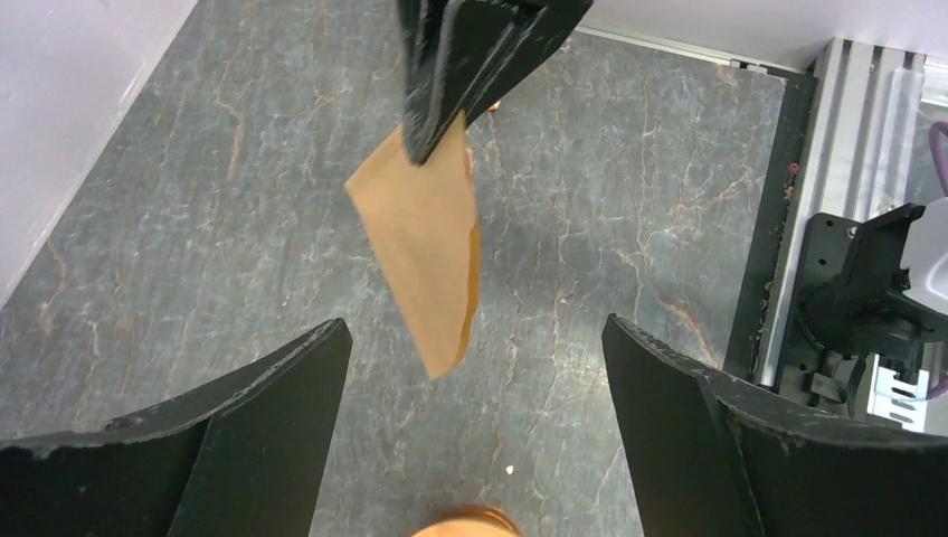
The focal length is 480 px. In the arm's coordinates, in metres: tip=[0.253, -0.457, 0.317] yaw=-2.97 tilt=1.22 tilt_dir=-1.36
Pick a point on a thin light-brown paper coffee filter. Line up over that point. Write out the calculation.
Thin light-brown paper coffee filter: pixel (413, 200)
Spot straight below the gripper: (515, 401)
Error right in the image ≈ -0.033 m
Error up in the image ≈ 0.068 m
Image right, in the arm's axes = (cos(yaw), sin(yaw)) = (cos(-2.97), sin(-2.97)) = (-0.985, -0.171)
Image up, in the arm's axes = (-sin(yaw), cos(yaw)) = (0.171, -0.985)
Move = error right × image right + error up × image up = -0.033 × (-0.985, -0.171) + 0.068 × (0.171, -0.985) = (0.044, -0.061) m
Target = tip + move = (0.253, -0.457) + (0.044, -0.061) = (0.297, -0.518) m
Length of the move = √(0.044² + (-0.061)²) = 0.075 m
Lined up before moving (within 0.02 m)? 0.075 ≥ 0.02, so no
